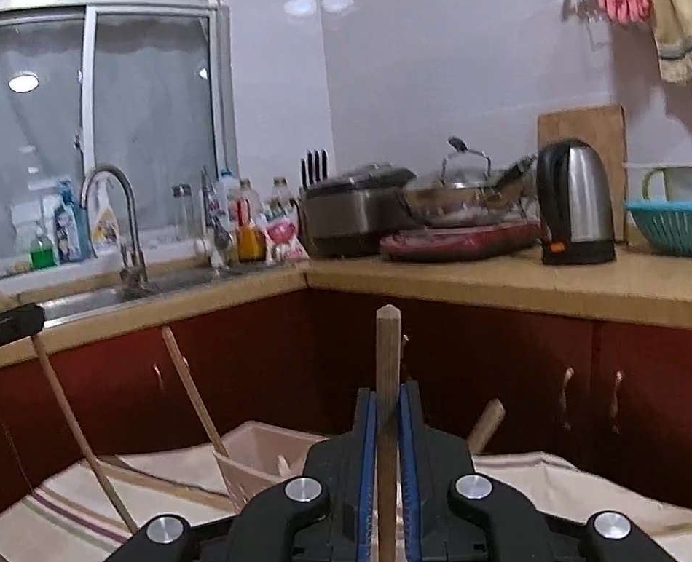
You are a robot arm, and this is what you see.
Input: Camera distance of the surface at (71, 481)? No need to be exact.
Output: 0.55 m
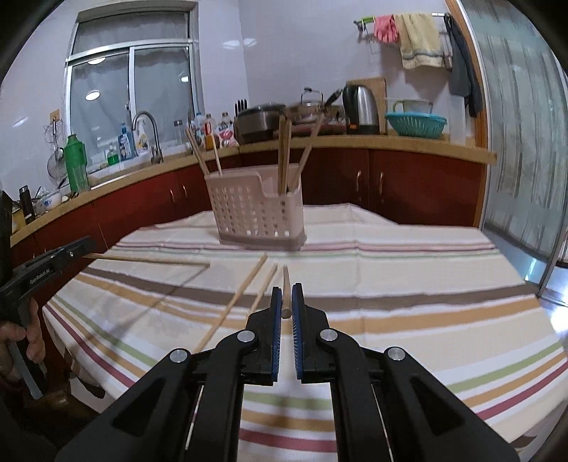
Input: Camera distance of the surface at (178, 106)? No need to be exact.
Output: 1.38 m
